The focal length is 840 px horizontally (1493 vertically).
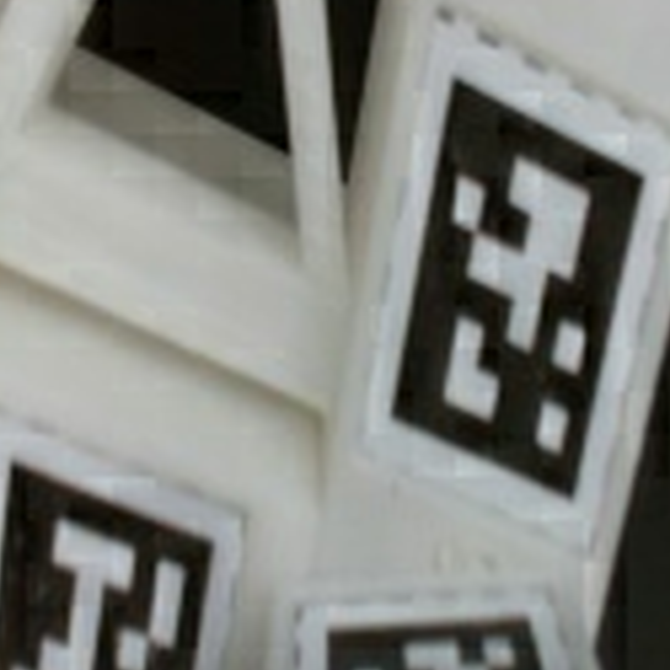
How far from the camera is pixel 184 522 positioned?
0.112 metres

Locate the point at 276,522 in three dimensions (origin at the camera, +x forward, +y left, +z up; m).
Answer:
(0.113, 0.008, -0.014)

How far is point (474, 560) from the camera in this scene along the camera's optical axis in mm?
115

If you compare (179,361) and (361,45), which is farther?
(361,45)

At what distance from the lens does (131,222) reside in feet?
0.374

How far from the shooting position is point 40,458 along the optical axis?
111mm

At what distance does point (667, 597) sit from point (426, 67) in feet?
0.431

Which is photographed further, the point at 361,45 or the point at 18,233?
the point at 361,45

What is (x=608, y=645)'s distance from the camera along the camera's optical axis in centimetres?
20.1

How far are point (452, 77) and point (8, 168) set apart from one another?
0.058m

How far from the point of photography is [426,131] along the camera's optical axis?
0.106 meters

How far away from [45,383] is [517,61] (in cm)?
6.4

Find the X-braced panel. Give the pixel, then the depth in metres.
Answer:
[201,18], 0.169 metres

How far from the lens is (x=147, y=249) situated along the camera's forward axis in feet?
0.375

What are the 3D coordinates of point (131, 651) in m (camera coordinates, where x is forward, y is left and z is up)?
(0.114, 0.027, -0.024)

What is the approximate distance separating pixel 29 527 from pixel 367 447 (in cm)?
4.4

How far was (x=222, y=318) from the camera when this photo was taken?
0.381ft

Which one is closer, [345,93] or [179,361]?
[179,361]
